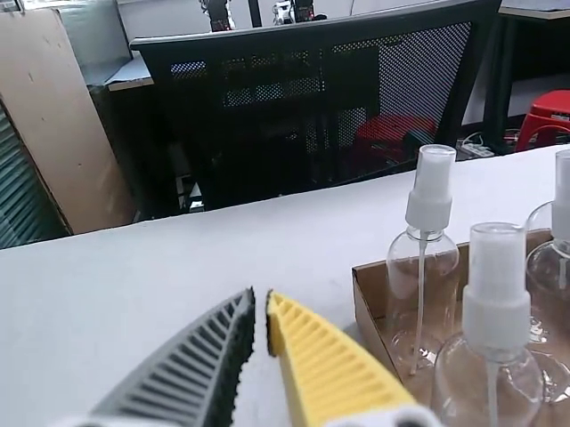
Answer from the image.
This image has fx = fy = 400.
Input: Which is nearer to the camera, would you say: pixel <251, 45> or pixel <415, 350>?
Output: Pixel <415, 350>, by the look of it.
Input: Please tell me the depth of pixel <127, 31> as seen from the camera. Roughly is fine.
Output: That's 2064 mm.
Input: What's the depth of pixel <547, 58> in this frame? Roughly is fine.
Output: It's 2003 mm away.
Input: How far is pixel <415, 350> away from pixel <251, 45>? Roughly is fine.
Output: Estimated: 413 mm.
